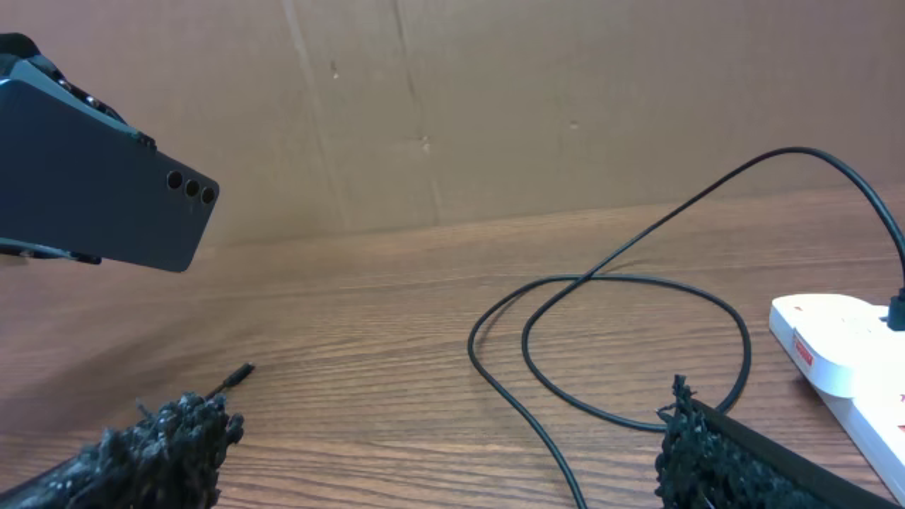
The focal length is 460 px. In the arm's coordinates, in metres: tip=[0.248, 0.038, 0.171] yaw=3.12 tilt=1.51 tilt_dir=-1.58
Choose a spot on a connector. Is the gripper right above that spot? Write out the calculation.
Connector: at (897, 303)
Spot straight below the gripper: below the picture
Gap right in the picture ~ 0.229 m
Gap up in the picture ~ 0.143 m
Picture right, in the arm's axes = (cos(yaw), sin(yaw)) = (cos(3.12), sin(3.12)) = (-1.000, 0.022)
Picture up, in the arm's axes = (-sin(yaw), cos(yaw)) = (-0.022, -1.000)
Move = gap right * picture right + gap up * picture up = 0.229 * (-1.000, 0.022) + 0.143 * (-0.022, -1.000) = (-0.232, -0.138) m
New position = tip + move = (0.248, 0.038) + (-0.232, -0.138) = (0.016, -0.100) m
Length of the move = sqrt((-0.232)**2 + (-0.138)**2) = 0.270 m
Lined up (within 0.02 m)? 0.270 >= 0.02, so no
